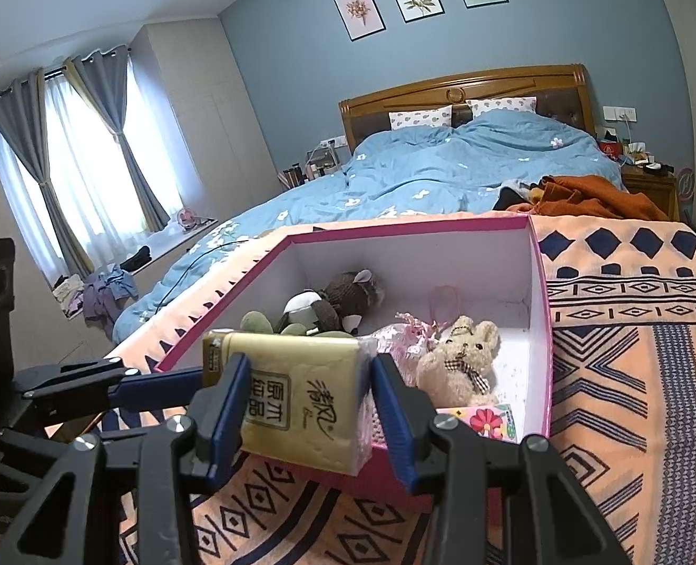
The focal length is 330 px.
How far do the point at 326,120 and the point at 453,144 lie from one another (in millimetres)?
1295

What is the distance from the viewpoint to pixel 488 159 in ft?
4.108

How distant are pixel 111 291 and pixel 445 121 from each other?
233.4 centimetres

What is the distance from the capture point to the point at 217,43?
2111mm

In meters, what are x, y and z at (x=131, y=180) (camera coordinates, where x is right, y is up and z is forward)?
(-1.635, 0.792, 1.991)

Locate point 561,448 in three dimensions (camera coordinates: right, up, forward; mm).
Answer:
(164, -122, 179)

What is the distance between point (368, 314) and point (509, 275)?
0.552 feet

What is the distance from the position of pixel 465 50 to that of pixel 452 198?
4.721ft

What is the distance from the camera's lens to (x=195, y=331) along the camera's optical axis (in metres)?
0.277

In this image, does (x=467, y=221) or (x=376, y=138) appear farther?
(x=376, y=138)

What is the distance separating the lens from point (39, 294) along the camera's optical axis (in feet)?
4.317

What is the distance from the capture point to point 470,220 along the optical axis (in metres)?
0.291

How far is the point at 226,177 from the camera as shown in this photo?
7.842 feet

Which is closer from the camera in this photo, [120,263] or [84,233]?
[84,233]

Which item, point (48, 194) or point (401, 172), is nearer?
point (401, 172)

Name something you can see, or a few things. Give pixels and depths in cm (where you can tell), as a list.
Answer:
- yellow tissue pack (303, 403): 10.8 cm
- patterned woven blanket (638, 371)

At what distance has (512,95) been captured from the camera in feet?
4.845

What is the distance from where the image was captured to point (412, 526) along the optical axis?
17.4cm
